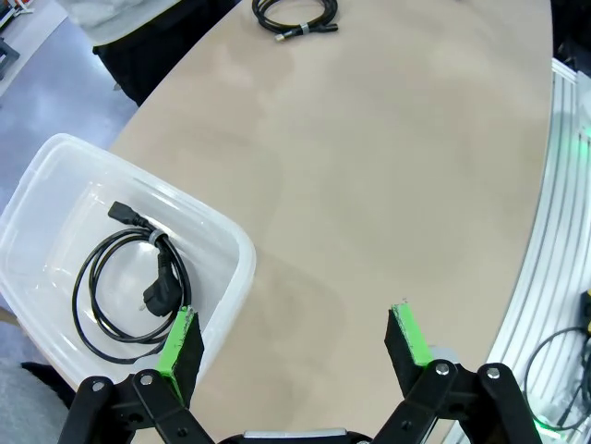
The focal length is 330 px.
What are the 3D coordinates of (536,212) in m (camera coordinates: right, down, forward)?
(0.331, -0.021, 0.375)

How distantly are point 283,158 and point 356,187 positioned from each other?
101mm

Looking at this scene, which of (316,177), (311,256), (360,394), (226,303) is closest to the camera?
(226,303)

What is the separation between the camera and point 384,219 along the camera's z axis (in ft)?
1.268

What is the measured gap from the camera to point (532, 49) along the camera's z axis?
0.459 metres

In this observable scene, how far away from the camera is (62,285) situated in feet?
1.268

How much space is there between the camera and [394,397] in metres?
0.325

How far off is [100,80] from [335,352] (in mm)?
2201

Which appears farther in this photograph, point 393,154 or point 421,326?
point 393,154

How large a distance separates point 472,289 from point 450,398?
30.7 cm

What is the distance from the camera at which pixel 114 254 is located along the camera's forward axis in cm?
39.7

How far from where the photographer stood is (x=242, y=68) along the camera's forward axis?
0.480m

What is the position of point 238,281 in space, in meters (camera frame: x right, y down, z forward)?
(-0.047, 0.044, 0.270)

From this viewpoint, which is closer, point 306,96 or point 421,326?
point 421,326

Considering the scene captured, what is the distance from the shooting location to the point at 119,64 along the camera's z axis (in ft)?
1.910

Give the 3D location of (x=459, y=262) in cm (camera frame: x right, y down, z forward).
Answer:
(19.4, 4.1, 36.3)

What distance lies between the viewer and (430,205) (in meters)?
0.387

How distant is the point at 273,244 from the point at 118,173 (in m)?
0.194

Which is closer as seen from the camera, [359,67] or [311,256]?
[311,256]

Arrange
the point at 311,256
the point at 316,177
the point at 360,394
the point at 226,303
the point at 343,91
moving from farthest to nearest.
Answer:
the point at 343,91, the point at 316,177, the point at 311,256, the point at 360,394, the point at 226,303

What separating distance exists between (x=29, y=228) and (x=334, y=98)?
46.4 cm

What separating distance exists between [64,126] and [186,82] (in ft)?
5.900

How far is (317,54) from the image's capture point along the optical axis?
0.477 m
